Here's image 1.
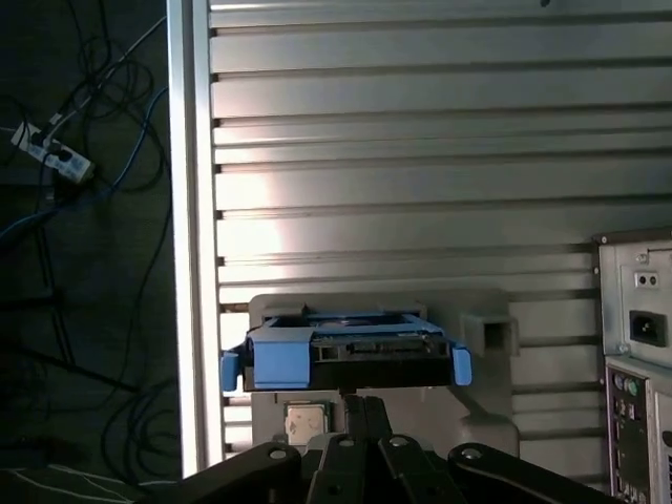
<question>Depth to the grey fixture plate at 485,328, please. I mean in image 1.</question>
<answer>Approximately 0.338 m.</answer>
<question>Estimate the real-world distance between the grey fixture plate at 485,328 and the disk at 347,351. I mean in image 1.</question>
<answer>Approximately 0.181 m.</answer>
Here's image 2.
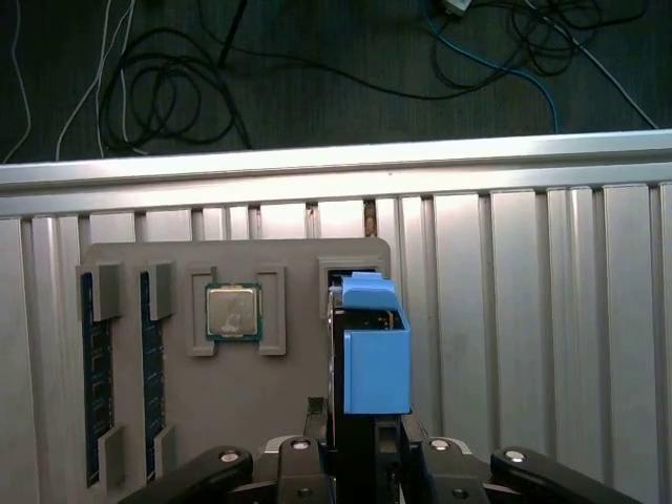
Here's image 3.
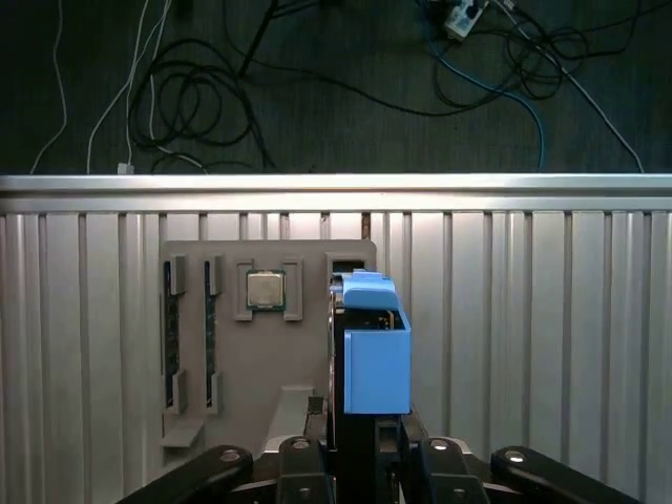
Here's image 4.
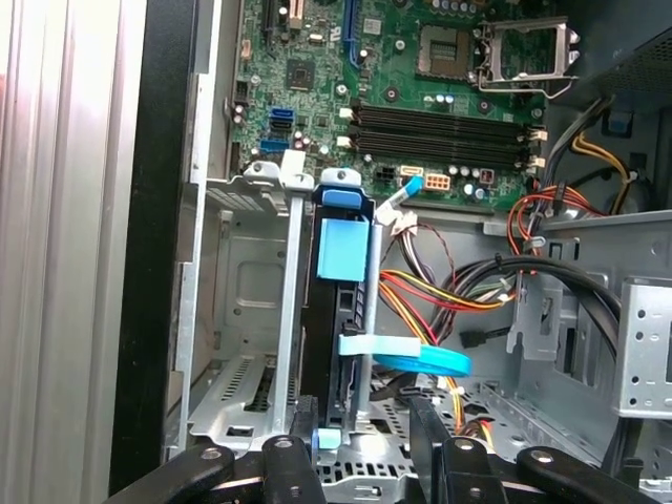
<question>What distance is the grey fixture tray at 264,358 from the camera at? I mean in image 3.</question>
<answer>Approximately 0.400 m.</answer>
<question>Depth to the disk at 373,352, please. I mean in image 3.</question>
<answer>Approximately 0.119 m.</answer>
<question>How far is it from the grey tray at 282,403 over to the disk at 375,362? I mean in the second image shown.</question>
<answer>Approximately 0.181 m.</answer>
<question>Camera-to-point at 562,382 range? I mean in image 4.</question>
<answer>Approximately 0.281 m.</answer>
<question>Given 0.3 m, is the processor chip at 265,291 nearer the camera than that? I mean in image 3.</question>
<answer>No.</answer>
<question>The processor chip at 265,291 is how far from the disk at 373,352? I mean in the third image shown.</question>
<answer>Approximately 0.278 m.</answer>
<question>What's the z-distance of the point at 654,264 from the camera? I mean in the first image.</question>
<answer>Approximately 0.305 m.</answer>
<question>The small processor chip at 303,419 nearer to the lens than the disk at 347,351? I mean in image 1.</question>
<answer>No.</answer>
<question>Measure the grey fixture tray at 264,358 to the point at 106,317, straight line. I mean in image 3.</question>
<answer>Approximately 0.161 m.</answer>
